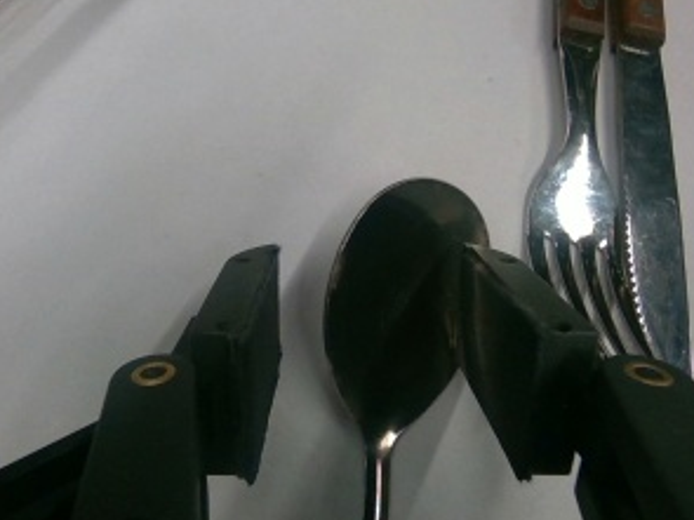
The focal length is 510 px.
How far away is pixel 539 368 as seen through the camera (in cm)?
7.0

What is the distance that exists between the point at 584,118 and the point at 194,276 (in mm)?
111

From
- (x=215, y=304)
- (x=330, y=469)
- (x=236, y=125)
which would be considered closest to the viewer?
(x=215, y=304)

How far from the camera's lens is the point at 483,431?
10.9 centimetres

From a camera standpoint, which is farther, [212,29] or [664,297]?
[212,29]

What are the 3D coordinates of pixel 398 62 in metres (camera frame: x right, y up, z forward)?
(0.015, 0.057, 0.147)

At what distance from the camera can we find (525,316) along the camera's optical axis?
73 millimetres

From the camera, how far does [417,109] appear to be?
14.1 centimetres

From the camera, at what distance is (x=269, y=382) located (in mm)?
91

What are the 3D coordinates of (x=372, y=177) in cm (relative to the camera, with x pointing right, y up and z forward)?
(0.6, 2.1, 13.1)

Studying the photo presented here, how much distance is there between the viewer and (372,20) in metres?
0.153

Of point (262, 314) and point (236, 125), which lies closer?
point (262, 314)

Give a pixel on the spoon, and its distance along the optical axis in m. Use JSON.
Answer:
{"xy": [396, 290], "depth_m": 0.094}

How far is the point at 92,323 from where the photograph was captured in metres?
0.107

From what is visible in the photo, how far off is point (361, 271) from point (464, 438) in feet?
0.142

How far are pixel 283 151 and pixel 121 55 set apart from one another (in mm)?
54

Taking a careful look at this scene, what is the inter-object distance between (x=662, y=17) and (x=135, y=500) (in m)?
0.182

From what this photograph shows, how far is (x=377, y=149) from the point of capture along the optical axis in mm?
134
